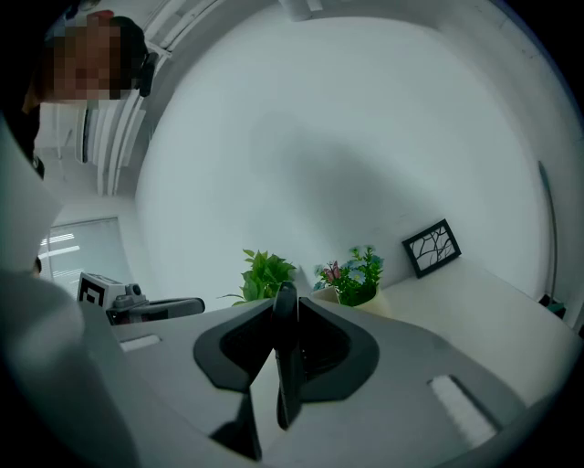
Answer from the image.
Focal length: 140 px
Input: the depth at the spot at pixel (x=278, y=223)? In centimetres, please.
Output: 48.1
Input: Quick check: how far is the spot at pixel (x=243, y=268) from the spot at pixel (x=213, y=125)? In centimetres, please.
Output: 71.6
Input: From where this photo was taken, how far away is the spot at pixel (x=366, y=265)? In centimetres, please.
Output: 28.4
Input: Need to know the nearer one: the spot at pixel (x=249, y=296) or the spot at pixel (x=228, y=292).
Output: spot at pixel (x=249, y=296)
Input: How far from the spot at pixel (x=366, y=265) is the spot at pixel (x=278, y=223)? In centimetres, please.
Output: 30.9
